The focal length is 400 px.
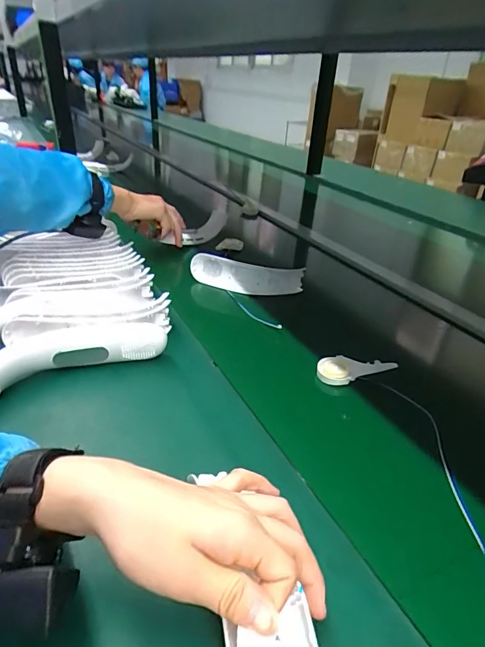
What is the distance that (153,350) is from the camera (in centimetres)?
49.3

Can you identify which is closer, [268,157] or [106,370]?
[106,370]

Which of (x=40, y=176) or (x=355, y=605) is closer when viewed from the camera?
(x=355, y=605)

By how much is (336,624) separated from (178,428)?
0.225 metres

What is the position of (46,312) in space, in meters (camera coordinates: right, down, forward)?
(-0.245, -0.014, 0.495)

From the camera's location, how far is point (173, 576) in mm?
198

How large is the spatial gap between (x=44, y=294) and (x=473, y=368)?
1021mm

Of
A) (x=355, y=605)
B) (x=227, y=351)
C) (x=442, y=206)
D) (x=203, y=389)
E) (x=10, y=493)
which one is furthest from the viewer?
(x=442, y=206)

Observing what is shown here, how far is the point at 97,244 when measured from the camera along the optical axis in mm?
698

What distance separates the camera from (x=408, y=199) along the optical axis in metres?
1.632

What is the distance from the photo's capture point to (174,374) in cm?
48.5

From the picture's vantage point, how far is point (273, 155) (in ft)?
6.119

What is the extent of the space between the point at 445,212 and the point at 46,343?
1.574m

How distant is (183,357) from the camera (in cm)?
51.4

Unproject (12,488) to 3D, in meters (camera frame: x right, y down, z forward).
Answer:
(-0.129, 0.093, 0.222)

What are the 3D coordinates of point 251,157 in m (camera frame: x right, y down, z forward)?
(0.049, -0.866, 2.059)

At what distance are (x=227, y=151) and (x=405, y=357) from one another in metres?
1.693

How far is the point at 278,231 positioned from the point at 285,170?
0.802 meters

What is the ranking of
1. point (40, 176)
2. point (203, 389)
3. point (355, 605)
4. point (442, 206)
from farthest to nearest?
point (442, 206)
point (40, 176)
point (203, 389)
point (355, 605)

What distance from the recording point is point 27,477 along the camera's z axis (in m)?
0.224

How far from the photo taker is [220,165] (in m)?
2.224

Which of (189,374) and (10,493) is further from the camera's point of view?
(189,374)

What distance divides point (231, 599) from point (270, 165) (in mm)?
1893
